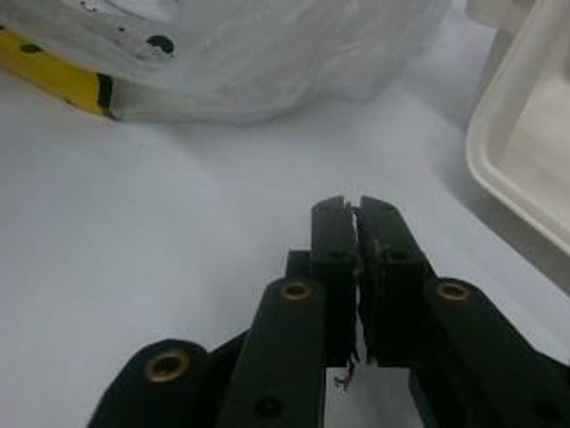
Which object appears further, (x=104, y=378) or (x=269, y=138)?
(x=269, y=138)

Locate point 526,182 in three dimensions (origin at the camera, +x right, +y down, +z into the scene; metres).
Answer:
(0.101, -0.013, 0.155)

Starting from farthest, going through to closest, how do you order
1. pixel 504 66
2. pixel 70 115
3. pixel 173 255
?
1. pixel 70 115
2. pixel 173 255
3. pixel 504 66

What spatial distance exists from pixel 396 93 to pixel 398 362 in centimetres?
15.5

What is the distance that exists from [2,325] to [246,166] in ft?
0.311

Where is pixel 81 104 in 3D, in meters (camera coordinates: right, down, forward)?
(-0.092, -0.050, 0.181)

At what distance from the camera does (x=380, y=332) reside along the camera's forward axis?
0.248ft

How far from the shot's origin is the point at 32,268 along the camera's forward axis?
0.131m

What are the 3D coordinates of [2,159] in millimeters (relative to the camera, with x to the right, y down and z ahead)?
(-112, -22, 161)

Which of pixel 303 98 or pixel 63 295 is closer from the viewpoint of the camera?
pixel 63 295

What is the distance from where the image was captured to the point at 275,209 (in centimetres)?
14.7

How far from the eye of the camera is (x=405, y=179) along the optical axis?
0.157 meters

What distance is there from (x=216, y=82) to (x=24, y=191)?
0.086m

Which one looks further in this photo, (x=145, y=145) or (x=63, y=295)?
(x=145, y=145)

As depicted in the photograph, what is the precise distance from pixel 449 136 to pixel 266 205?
3.70 inches

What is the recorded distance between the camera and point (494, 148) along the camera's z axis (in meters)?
0.118

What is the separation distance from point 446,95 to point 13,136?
20.1cm

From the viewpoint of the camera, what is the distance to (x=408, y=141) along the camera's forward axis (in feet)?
0.564

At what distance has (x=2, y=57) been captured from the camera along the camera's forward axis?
0.638ft

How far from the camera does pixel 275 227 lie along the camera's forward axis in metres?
0.142

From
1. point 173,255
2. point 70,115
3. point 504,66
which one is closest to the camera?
point 504,66

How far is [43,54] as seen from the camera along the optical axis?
0.191 metres
